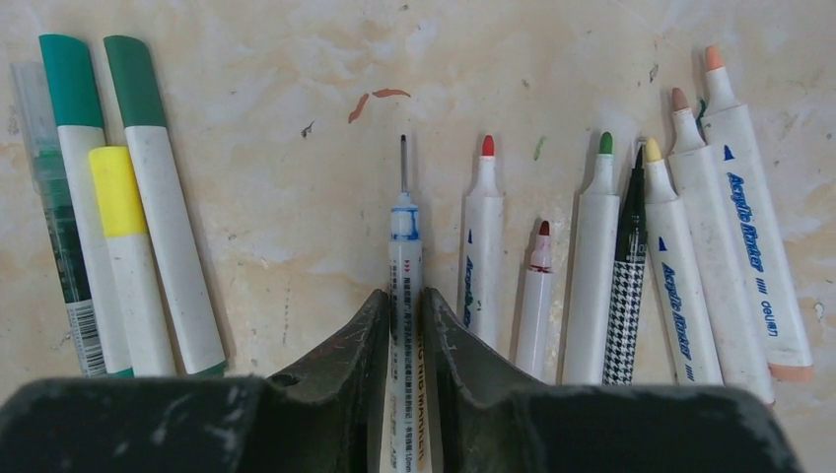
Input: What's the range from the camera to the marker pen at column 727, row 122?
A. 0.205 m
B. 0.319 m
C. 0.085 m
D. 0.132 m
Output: D.
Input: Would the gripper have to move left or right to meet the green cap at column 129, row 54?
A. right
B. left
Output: B.
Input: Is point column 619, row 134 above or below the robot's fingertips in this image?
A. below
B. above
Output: B.
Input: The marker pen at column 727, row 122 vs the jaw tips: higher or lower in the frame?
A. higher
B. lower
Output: A.
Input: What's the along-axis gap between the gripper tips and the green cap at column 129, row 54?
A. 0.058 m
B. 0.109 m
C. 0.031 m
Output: A.
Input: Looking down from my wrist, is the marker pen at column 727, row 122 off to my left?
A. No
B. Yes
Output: A.
